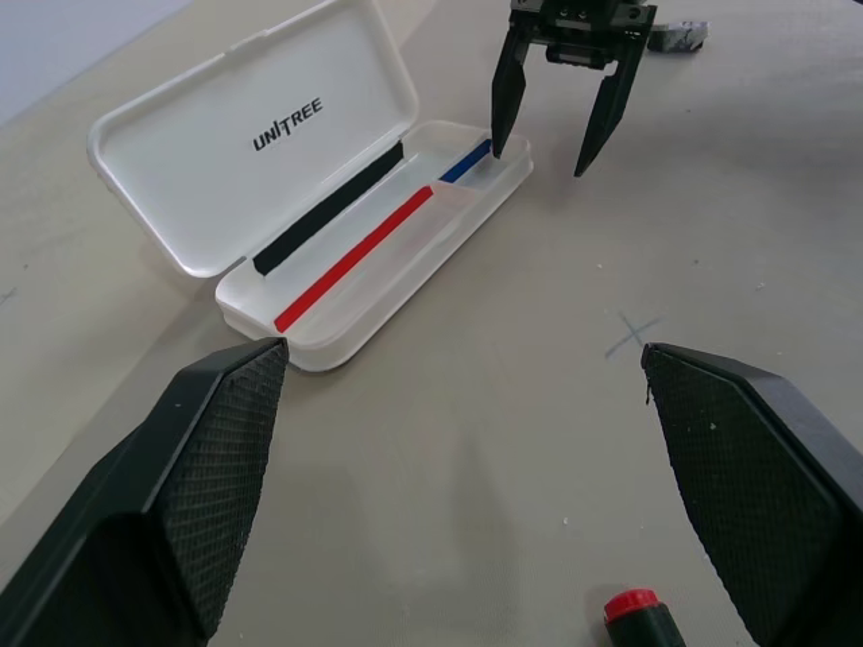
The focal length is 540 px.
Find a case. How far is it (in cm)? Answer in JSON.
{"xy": [274, 165], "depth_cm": 30.9}
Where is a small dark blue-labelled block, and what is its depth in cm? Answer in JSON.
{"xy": [483, 148], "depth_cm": 33.6}
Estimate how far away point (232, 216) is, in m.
0.303
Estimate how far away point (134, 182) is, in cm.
25.8
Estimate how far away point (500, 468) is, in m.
0.197
